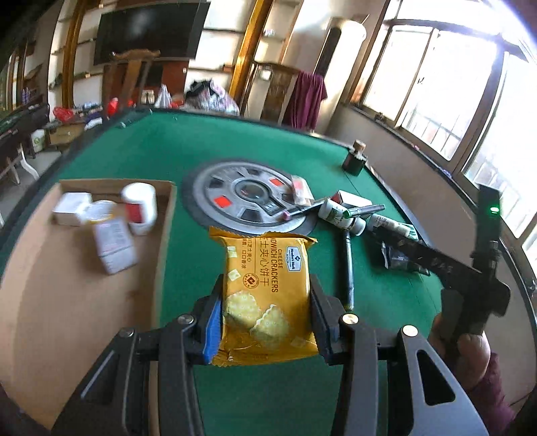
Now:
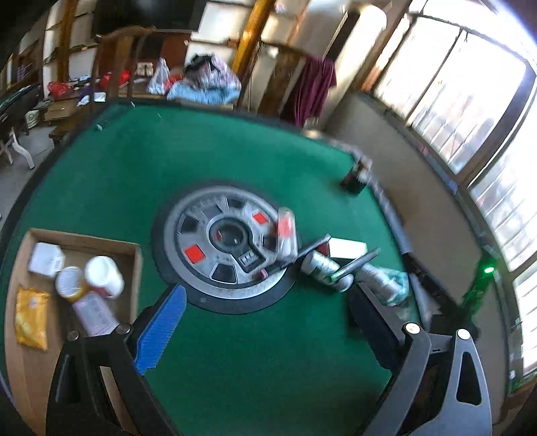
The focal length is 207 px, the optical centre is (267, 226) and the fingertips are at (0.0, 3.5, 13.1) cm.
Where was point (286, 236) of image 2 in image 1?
[302, 191]
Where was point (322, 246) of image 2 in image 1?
[334, 197]
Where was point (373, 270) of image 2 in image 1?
[383, 217]
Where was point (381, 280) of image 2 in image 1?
[393, 223]
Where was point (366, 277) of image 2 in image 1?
[378, 221]
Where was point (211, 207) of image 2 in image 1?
[233, 173]
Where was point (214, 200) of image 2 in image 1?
[235, 169]
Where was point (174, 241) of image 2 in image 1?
[203, 193]
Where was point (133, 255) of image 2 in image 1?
[168, 192]
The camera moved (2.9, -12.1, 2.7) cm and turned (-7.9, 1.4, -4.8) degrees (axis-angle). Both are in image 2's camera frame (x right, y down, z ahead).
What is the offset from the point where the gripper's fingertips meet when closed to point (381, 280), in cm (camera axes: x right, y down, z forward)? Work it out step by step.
In image 1: (393, 223)
Lens distortion: too large to triangulate
Depth ≈ 29.0 cm
Right of the camera ≈ 18.3 cm
Down from the camera ≈ 8.7 cm
Offset = (right, down, depth) - fingertips = (18.3, 8.7, 29.0) - (0.0, 3.5, 13.1) = (18.3, 5.2, 15.9) cm
Between the fingers? no
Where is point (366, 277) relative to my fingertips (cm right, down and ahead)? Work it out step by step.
In image 1: (378, 221)
Lens distortion: too large to triangulate
Depth ≈ 30.1 cm
Right of the camera ≈ 16.0 cm
Down from the camera ≈ 8.3 cm
Offset = (right, down, depth) - fingertips = (16.0, 8.3, 30.1) - (0.0, 3.5, 13.1) = (16.0, 4.8, 17.0) cm
Between the fingers? no
